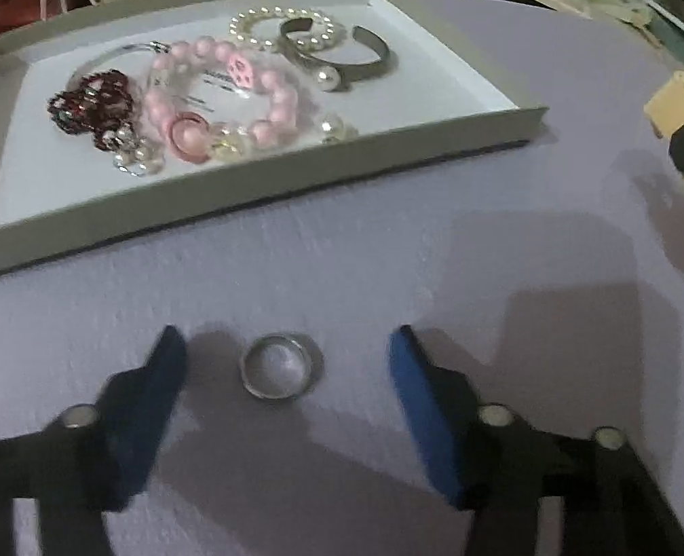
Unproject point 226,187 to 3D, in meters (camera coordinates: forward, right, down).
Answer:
(0.138, -0.040, -0.031)

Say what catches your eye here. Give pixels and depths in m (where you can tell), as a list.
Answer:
- small silver ring [281, 366]
- pearl bracelet [239, 27]
- dark red bracelet [91, 110]
- pink bead bracelet [224, 96]
- shallow grey tray [224, 205]: 0.145 m
- grey cuff [346, 59]

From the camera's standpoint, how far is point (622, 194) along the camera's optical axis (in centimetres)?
19.9

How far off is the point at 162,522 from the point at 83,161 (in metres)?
0.151

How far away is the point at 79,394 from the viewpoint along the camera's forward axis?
4.21 inches

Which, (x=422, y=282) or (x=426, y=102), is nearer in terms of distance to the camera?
(x=422, y=282)

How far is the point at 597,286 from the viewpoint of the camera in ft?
0.524

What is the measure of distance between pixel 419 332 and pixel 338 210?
57 millimetres

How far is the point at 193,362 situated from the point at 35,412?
0.056 metres

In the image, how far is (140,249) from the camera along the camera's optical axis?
0.451 ft

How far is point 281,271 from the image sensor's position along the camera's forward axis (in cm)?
14.2

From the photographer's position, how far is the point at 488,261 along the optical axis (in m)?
0.158

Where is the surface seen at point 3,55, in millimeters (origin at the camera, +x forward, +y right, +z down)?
(178, -222, -144)

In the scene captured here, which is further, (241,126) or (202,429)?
(241,126)

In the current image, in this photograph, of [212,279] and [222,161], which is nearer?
[212,279]

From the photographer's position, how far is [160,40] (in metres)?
0.215

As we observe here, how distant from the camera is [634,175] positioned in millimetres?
213

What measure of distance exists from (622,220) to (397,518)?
0.606 feet
